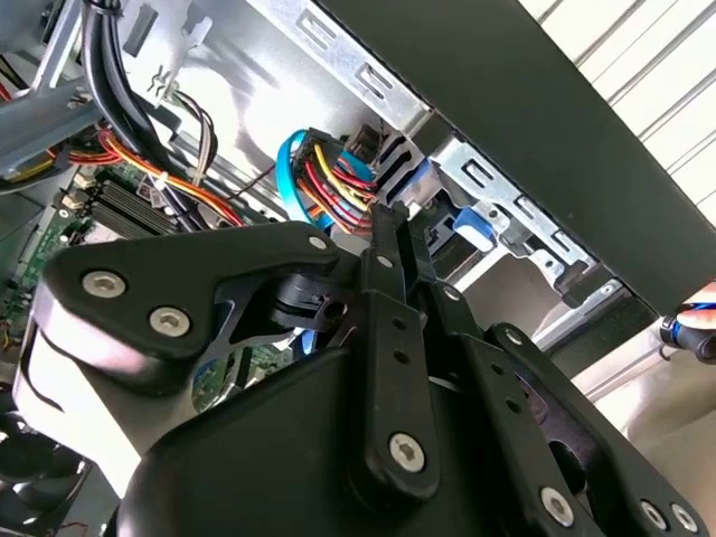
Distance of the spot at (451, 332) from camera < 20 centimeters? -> Yes
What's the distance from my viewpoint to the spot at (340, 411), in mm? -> About 74 millimeters
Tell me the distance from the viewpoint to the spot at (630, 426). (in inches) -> About 19.3 inches
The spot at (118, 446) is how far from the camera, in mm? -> About 65 millimeters
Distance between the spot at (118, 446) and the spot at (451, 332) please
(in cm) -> About 7.3 centimeters
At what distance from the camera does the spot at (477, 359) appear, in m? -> About 0.093 meters
